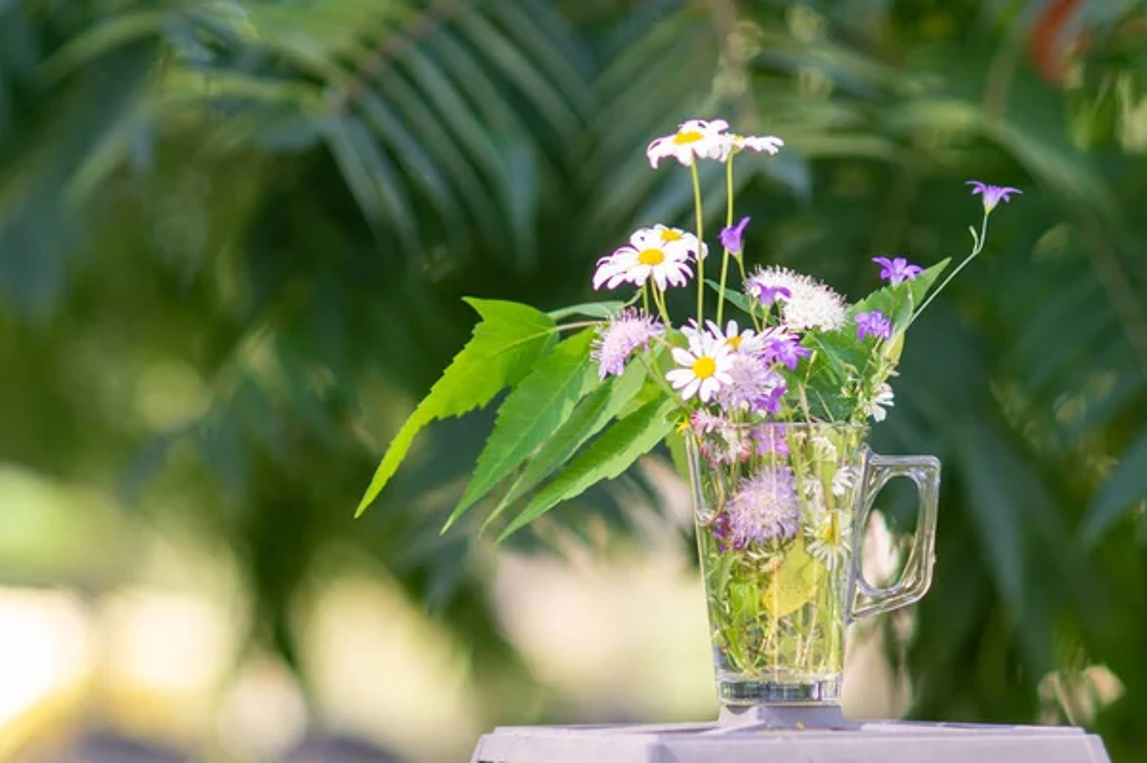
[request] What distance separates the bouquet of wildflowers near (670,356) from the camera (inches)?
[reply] 45.1 in.
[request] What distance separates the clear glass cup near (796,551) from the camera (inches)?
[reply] 43.4 in.
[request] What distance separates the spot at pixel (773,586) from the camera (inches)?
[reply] 43.4 in.
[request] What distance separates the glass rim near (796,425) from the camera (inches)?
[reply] 43.2 in.
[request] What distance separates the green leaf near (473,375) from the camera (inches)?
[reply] 44.2 in.
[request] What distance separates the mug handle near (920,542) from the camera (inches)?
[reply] 45.5 in.
